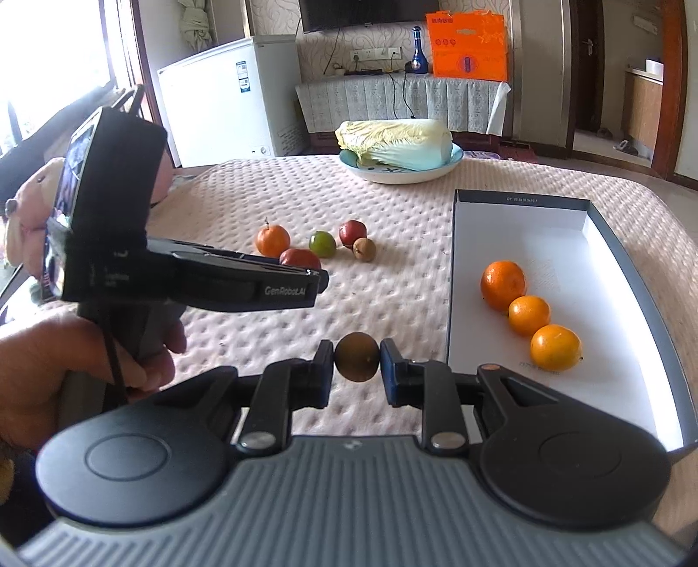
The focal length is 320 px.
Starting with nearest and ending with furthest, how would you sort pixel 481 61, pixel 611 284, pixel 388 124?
pixel 611 284 → pixel 388 124 → pixel 481 61

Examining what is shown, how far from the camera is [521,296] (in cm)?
21.9

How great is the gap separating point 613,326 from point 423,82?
1.647 meters

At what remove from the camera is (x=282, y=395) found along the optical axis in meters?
0.072

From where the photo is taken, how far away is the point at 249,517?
0.118 feet

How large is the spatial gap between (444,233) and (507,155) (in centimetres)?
164.7

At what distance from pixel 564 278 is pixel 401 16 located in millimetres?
2018

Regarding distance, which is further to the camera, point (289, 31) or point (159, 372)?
point (289, 31)

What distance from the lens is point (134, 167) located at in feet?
0.325

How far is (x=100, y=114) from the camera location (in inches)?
3.20

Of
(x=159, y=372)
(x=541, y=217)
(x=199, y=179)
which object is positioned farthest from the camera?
(x=199, y=179)

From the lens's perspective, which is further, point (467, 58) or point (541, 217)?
point (467, 58)

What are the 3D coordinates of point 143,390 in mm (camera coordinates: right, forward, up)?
(-113, 138, -66)

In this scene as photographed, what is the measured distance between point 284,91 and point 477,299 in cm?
195.9

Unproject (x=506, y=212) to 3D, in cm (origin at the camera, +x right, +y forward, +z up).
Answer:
(17.5, 34.0, 6.4)

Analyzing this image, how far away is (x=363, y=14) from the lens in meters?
1.591

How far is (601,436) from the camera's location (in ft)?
0.150

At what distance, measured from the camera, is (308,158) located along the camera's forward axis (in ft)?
2.040

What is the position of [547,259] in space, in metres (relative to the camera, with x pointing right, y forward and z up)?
(0.197, 0.289, 0.008)

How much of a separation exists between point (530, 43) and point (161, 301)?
2.218 meters

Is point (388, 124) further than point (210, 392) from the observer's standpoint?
Yes

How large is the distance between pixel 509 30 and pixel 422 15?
0.546 metres

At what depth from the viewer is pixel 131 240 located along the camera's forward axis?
10.6 centimetres
